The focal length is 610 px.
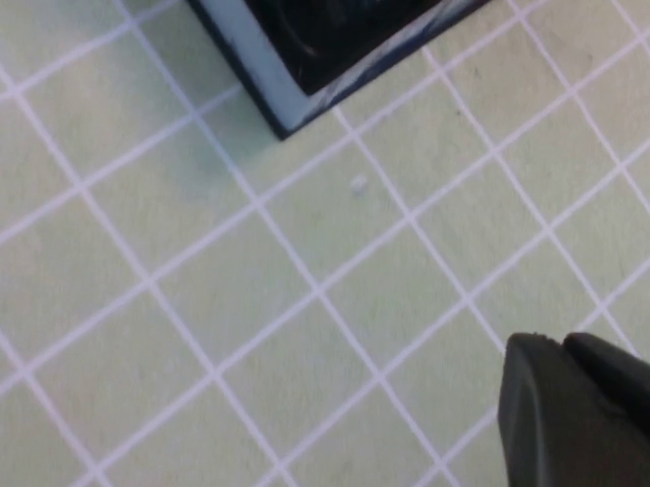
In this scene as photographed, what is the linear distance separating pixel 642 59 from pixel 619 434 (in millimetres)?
260

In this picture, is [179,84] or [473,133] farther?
[473,133]

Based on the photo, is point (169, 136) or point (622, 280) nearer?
point (169, 136)

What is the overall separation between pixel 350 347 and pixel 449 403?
0.146 feet

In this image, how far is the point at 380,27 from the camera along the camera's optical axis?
0.703ft

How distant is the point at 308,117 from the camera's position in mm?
233

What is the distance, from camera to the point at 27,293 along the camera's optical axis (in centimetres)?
20.8

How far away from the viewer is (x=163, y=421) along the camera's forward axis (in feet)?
0.694

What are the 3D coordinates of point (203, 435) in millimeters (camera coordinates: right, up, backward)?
(-41, -64, -214)

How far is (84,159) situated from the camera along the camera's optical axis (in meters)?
0.219

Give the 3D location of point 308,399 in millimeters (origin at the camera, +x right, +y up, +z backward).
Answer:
(-5, -54, -224)

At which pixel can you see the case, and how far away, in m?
[335,42], 0.210 m

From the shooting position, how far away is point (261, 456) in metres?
0.217

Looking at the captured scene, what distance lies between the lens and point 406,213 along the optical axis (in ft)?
0.803

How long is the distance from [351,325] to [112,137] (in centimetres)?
11.2

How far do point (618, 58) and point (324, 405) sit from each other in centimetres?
20.4

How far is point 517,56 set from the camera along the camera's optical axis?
26.7 cm

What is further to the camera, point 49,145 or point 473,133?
point 473,133
